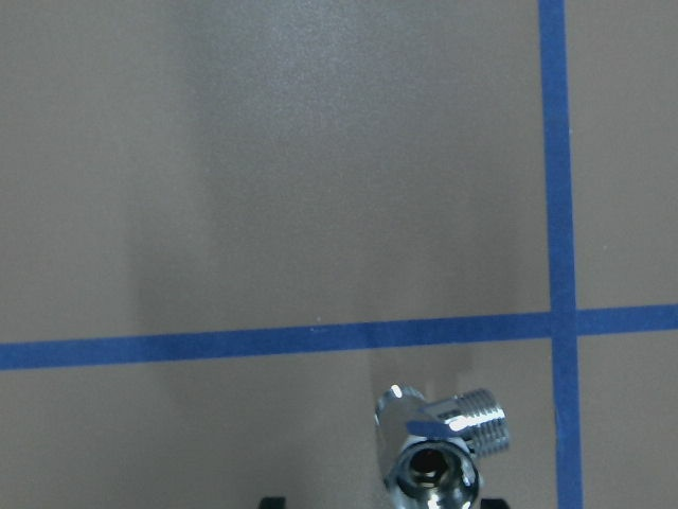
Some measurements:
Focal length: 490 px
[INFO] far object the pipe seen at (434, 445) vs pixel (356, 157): Pixel (356, 157).
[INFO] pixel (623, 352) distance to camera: 18.9 cm.
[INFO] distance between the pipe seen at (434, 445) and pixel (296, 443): 7.0 cm.
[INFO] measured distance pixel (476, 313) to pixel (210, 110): 12.5 cm.
